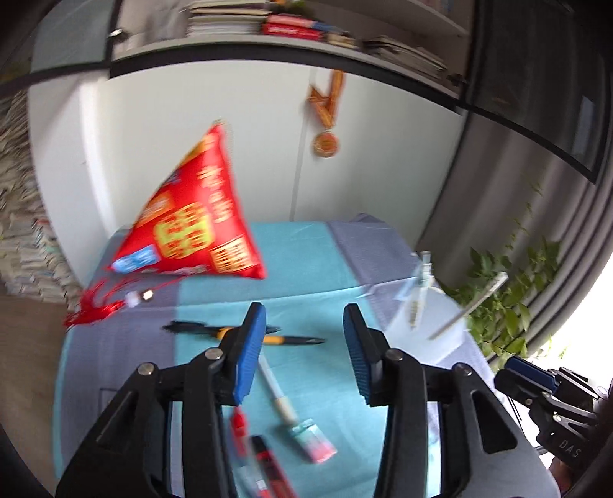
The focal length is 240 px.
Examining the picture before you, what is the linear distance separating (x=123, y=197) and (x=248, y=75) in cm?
45.1

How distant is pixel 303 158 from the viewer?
1.880 ft

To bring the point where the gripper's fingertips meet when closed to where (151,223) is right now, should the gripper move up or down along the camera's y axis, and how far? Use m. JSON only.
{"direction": "up", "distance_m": 0.064}

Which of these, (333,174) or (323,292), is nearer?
(323,292)

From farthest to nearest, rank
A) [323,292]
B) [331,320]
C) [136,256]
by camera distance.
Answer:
[323,292]
[331,320]
[136,256]

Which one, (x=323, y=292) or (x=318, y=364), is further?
(x=323, y=292)

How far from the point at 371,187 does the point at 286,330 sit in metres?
0.552

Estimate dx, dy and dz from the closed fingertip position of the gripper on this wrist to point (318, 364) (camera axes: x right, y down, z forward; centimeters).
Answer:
(1.2, 9.3, 11.0)

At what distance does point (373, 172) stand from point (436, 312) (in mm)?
530

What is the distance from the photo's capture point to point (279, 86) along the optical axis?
1.430 ft

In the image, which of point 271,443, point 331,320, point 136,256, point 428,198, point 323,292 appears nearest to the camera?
point 271,443

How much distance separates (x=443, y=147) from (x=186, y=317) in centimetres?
83.2

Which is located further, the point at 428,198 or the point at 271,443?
the point at 428,198

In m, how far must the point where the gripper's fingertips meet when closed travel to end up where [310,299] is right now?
0.180

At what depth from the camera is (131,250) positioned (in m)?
0.212

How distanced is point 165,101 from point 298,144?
0.347 m

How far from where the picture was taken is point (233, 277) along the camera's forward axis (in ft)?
1.041

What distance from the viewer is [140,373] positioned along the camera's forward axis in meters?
0.056

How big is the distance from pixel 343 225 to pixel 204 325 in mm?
324

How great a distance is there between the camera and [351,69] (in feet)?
1.476

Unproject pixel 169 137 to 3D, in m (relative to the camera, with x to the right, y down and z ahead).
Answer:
(-0.325, -0.265, 0.438)

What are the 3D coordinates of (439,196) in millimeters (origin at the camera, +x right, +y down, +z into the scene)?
(516, -211, 799)

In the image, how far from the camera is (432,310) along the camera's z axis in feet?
0.704

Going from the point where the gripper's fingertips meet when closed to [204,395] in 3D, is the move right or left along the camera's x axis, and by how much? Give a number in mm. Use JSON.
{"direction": "left", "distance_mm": 30}

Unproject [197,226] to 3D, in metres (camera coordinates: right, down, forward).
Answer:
(-0.124, -0.026, 0.243)

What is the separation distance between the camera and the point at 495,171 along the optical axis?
55.7 centimetres

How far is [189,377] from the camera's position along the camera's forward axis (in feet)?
0.197
